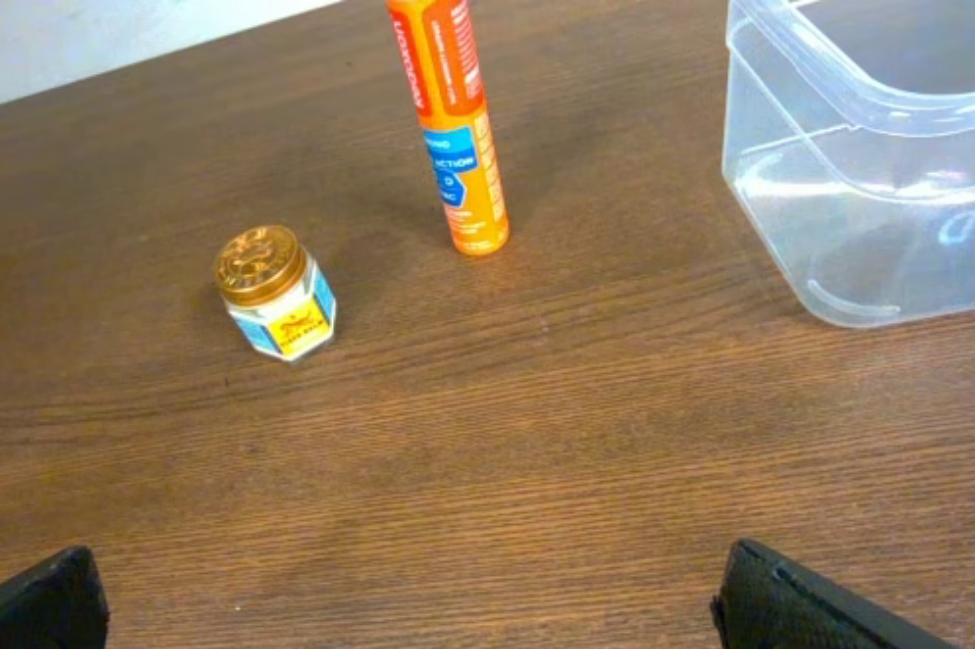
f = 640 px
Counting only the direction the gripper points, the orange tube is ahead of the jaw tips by 19.9 cm.
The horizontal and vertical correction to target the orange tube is 1.5 cm right and 3.8 cm up.
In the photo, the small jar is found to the left of the gripper.
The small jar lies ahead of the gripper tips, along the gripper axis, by 17.6 cm.
